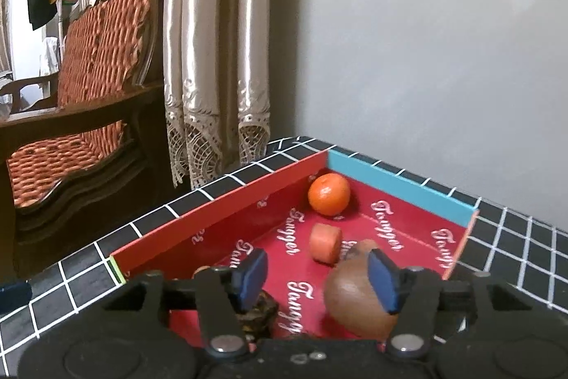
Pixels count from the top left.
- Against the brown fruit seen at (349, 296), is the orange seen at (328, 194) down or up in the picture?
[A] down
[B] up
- [B]
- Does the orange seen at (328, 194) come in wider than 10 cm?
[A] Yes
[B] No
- [B]
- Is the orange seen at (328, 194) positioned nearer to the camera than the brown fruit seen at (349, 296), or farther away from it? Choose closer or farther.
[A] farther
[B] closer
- [A]
